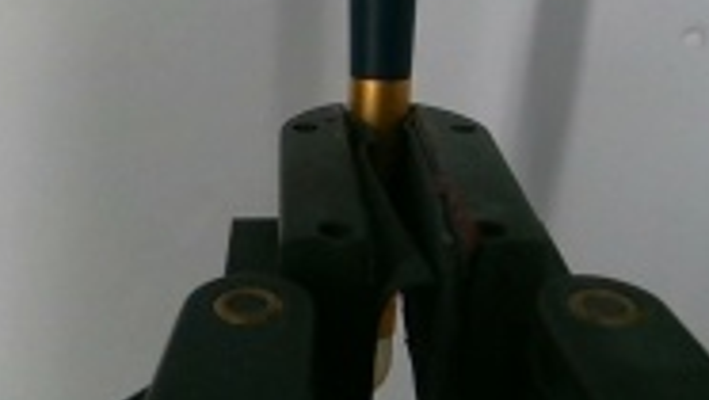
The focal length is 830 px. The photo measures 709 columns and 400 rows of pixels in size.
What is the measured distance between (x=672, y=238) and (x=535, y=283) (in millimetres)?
93

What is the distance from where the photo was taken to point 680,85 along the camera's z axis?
150mm

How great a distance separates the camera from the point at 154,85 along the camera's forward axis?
0.524 ft

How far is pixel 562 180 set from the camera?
0.156 meters

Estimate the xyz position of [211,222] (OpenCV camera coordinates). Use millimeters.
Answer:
(-29, 4, 165)

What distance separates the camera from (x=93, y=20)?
158mm

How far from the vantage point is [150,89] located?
0.160 m

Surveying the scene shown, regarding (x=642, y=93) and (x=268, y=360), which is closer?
(x=268, y=360)

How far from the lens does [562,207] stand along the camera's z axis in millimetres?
157

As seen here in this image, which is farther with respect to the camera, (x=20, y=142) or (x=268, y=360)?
(x=20, y=142)

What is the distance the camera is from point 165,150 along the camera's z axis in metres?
0.163

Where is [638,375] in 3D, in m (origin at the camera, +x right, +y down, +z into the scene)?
(0.020, 0.013, 0.062)

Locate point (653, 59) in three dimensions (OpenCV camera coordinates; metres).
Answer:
(0.053, -0.025, 0.149)

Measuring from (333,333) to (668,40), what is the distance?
4.01 inches

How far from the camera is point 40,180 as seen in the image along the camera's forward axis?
0.167 m

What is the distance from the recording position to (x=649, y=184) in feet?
0.506

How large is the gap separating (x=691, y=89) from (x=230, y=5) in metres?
0.085

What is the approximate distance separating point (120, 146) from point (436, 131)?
9.4 centimetres

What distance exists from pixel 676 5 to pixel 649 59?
10 mm
